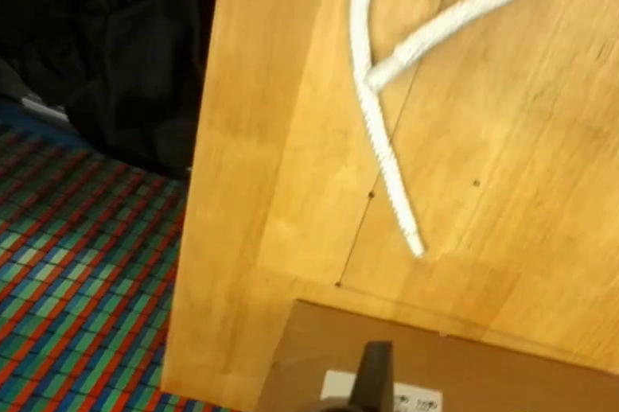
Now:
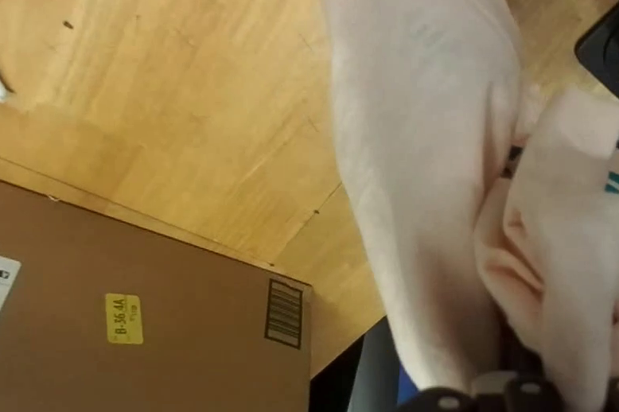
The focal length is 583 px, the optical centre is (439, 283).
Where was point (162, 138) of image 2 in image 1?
[539, 264]
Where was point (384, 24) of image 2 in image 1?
out of view
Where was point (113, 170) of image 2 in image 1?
[493, 300]
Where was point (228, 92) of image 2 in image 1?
[603, 210]
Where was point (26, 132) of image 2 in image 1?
[430, 279]
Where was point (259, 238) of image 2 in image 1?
[616, 343]
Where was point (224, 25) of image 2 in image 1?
[606, 152]
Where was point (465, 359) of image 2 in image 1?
moved
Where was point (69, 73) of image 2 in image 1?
[471, 222]
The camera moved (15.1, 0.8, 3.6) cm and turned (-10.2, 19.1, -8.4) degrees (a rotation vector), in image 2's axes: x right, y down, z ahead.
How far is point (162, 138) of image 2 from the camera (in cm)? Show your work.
Match in image 1: (539, 264)
Lens distortion: small
With the camera's turn undone = (539, 264) rotated by (10.2, -19.1, 8.4) degrees = (353, 159)
Shift in x = 353 - 162 = 191 px
Pixels from centre = 353 - 439 = -86 px
Depth = (focal length · move right - pixels from centre · move ahead) / shift = (583 · 15.1 - (-86) · 3.6) / 191 = (8803.3 - (-309.6)) / 191 = 9112.9 / 191 = 47.7 cm
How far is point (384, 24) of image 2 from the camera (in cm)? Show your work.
Match in image 1: out of view, so can't triangulate
Depth ≈ 19.9 cm
